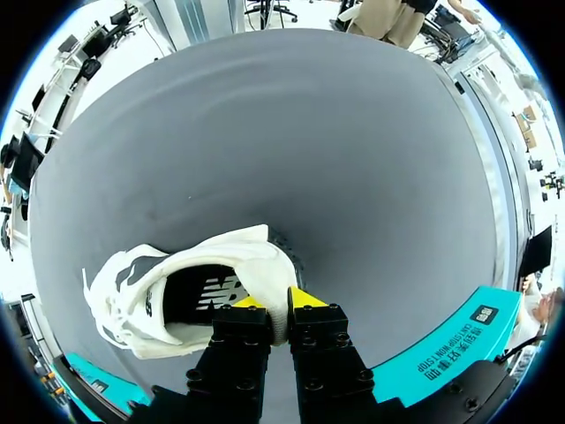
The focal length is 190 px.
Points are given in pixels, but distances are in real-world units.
Q: Distance from the point at x=418, y=105 to the point at x=324, y=197? Use a full sentence.
A: The distance separating the point at x=324, y=197 and the point at x=418, y=105 is roughly 295 mm.
Q: Distance of the point at x=418, y=105 from the lens? Use a full sentence.
A: Measured from the camera, the point at x=418, y=105 is 242 mm away.
Q: Depth to the point at x=282, y=374, please. Use a full sentence.
A: In this image, the depth of the point at x=282, y=374 is roughly 186 mm.
Q: What depth would a depth sensor at the camera report for the point at x=351, y=69? Use a full sentence.
A: The z-distance from the camera to the point at x=351, y=69 is 238 mm.
Q: From where this photo was taken, how far away is the point at x=365, y=258? Use a full sentence.
A: The depth of the point at x=365, y=258 is 207 mm.
Q: What's the spatial distance between the point at x=351, y=69 and the point at x=365, y=258? Use a full sentence.
A: The point at x=365, y=258 lies at a distance from the point at x=351, y=69 of about 316 mm.
Q: Quick one: the point at x=160, y=236 or the point at x=368, y=109, which is farther out from the camera? Use a full sentence.
A: Of the point at x=368, y=109 and the point at x=160, y=236, the more remote from the camera is the point at x=368, y=109.
